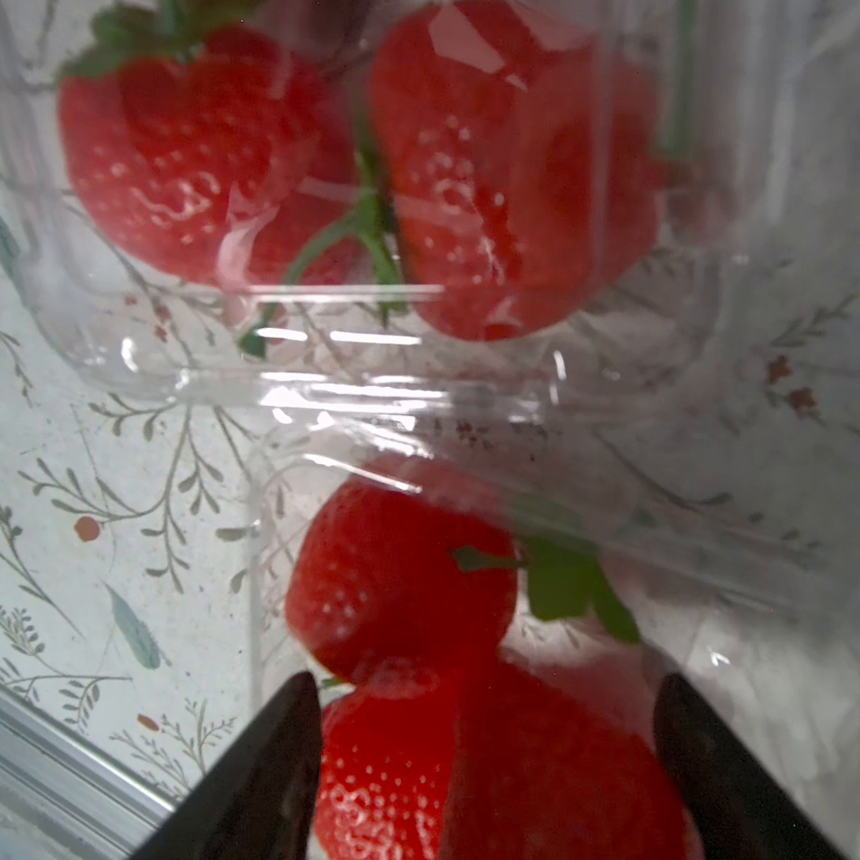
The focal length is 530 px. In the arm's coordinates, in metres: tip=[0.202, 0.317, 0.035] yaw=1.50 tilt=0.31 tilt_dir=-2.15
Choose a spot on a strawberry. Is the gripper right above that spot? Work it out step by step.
Strawberry: pixel (361, 838)
Going straight down, the gripper lands at: (527, 608)
Error right in the image ≈ -0.020 m
Error up in the image ≈ -0.018 m
Image right, in the arm's axes = (cos(yaw), sin(yaw)) = (cos(1.50), sin(1.50)) = (0.071, 0.997)
Image up, in the arm's axes = (-sin(yaw), cos(yaw)) = (-0.997, 0.071)
Move = error right × image right + error up × image up = -0.020 × (0.071, 0.997) + (-0.018) × (-0.997, 0.071) = (0.017, -0.021) m
New position = tip + move = (0.202, 0.317) + (0.017, -0.021) = (0.219, 0.296) m
Length of the move = √(0.017² + (-0.021)²) = 0.027 m
Lined up (within 0.02 m)? 0.027 ≥ 0.02, so no
